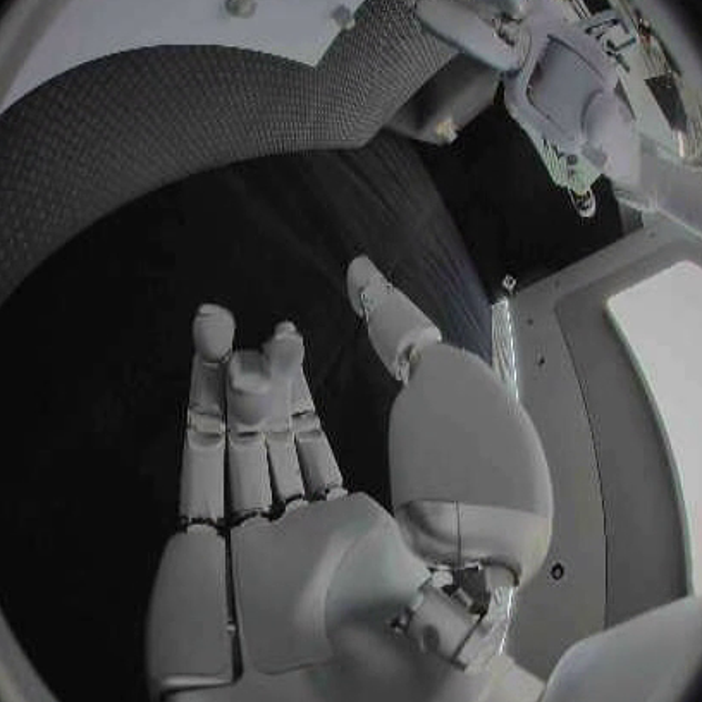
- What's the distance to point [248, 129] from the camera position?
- 26.0cm.
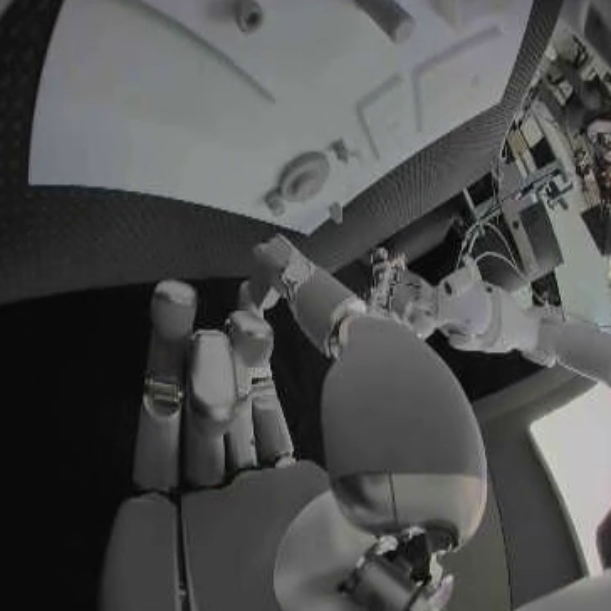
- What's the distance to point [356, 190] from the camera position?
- 35.2cm.
